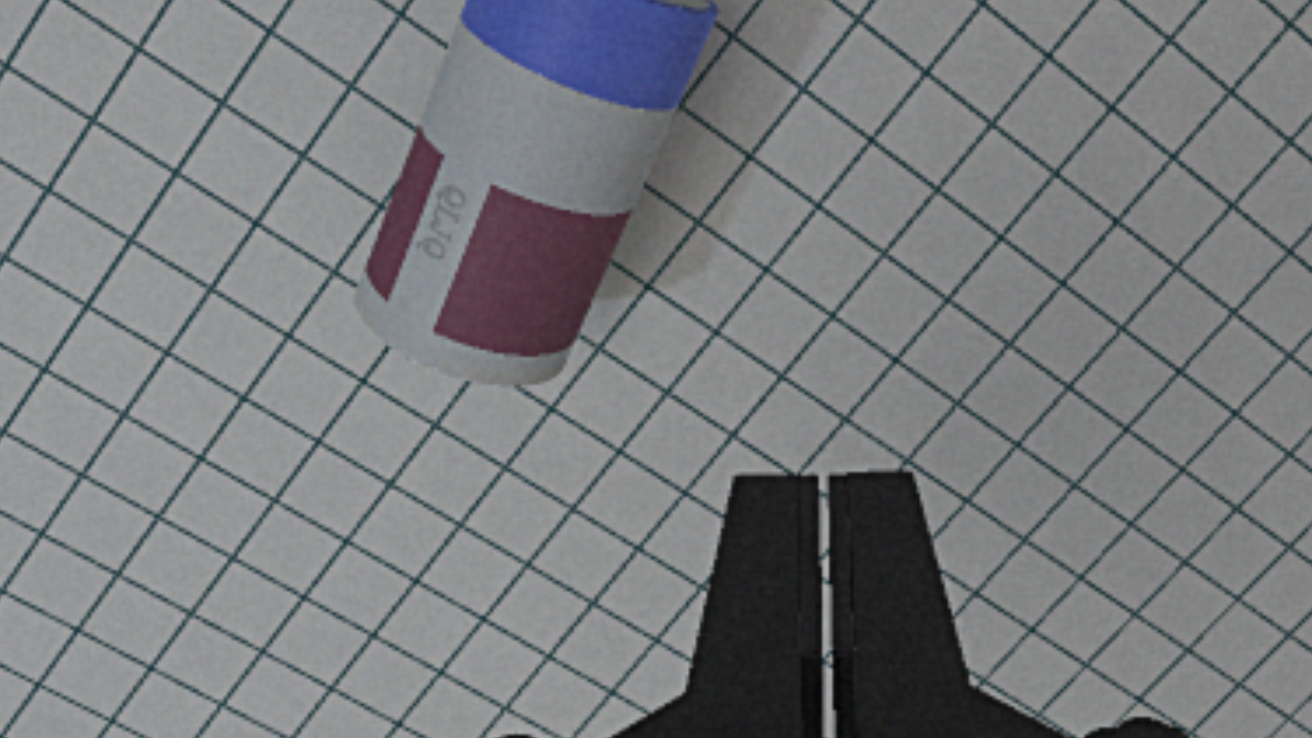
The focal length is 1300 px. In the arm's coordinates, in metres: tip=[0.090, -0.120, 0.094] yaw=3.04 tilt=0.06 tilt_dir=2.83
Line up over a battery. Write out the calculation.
Battery: pixel (530, 152)
Spot straight below the gripper: (787, 241)
Error right in the picture ≈ -0.036 m
Error up in the picture ≈ 0.026 m
Picture right, in the arm's axes = (cos(yaw), sin(yaw)) = (cos(3.04), sin(3.04)) = (-0.995, 0.101)
Picture up, in the arm's axes = (-sin(yaw), cos(yaw)) = (-0.101, -0.995)
Move = error right × picture right + error up × picture up = -0.036 × (-0.995, 0.101) + 0.026 × (-0.101, -0.995) = (0.033, -0.030) m
Goal = tip + move = (0.090, -0.120) + (0.033, -0.030) = (0.123, -0.150) m
Distance to move = √(0.033² + (-0.030)²) = 0.045 m
Lined up before the move (within 0.02 m)? 0.045 ≥ 0.02, so no
